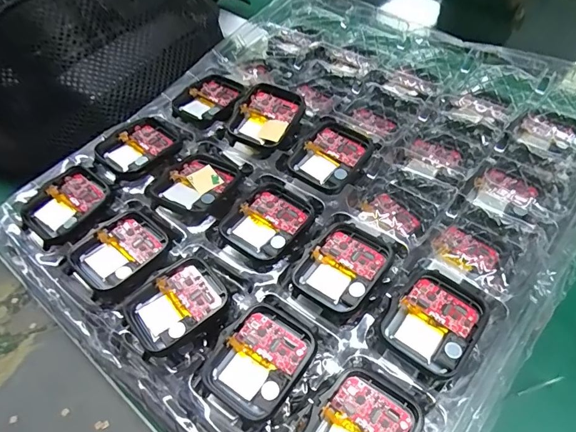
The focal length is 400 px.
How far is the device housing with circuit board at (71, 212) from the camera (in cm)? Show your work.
Endpoints: (38, 241), (106, 185)
Actual size ~ 4.7 cm
Size in the image = sqrt((106 - 38)**2 + (241 - 185)**2) = 88 px
Depth = focal length * actual size / size in the image = 400 * 4.7 / 88 = 21.4 cm
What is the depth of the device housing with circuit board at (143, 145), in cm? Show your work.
Endpoints: (107, 169), (170, 126)
Actual size ~ 4.6 cm
Size in the image = sqrt((170 - 107)**2 + (169 - 126)**2) = 76 px
Depth = focal length * actual size / size in the image = 400 * 4.6 / 76 = 24.2 cm
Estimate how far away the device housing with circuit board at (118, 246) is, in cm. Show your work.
Endpoints: (80, 278), (155, 223)
Actual size ~ 4.7 cm
Size in the image = sqrt((155 - 80)**2 + (278 - 223)**2) = 93 px
Depth = focal length * actual size / size in the image = 400 * 4.7 / 93 = 20.2 cm
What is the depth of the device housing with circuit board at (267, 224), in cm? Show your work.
Endpoints: (291, 196), (243, 252)
Actual size ~ 3.9 cm
Size in the image = sqrt((291 - 243)**2 + (252 - 196)**2) = 74 px
Depth = focal length * actual size / size in the image = 400 * 3.9 / 74 = 21.1 cm
